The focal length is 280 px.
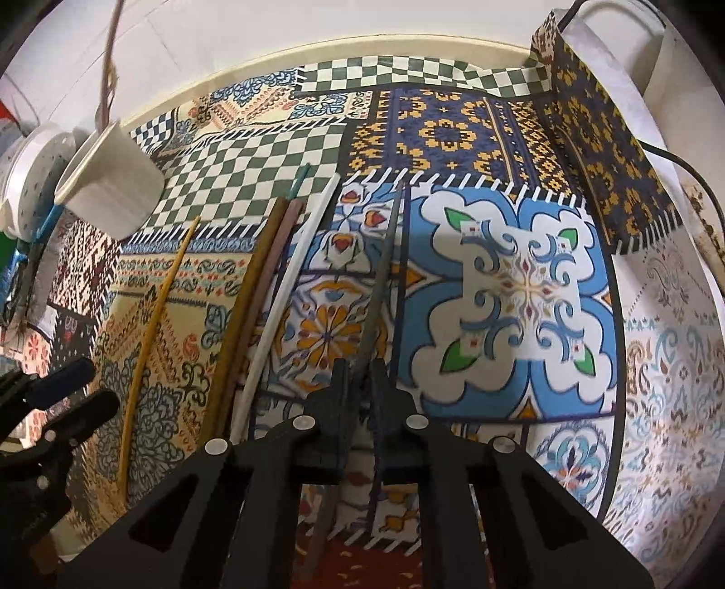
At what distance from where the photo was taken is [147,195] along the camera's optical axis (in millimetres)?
189

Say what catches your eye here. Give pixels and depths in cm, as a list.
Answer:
- grey stick (380, 271): 14.1 cm

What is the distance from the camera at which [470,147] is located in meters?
0.162

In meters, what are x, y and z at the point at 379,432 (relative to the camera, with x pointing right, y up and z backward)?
(0.007, -0.039, -0.076)

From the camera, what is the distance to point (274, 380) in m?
0.133

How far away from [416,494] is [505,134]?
240 millimetres

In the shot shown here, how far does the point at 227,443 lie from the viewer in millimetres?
66

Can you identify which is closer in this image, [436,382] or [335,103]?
[436,382]

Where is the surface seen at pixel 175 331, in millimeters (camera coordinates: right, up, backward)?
(-115, -21, -153)

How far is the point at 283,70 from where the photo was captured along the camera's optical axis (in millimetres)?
213

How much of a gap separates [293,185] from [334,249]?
2.47 inches

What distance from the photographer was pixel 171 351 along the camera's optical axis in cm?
14.9

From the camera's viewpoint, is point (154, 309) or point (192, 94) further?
point (192, 94)

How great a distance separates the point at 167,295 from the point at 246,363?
8.6 cm

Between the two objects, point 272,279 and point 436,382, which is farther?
point 272,279

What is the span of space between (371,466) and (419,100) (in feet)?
0.845

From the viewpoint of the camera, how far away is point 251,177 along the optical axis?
184mm

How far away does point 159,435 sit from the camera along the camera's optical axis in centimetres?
13.1
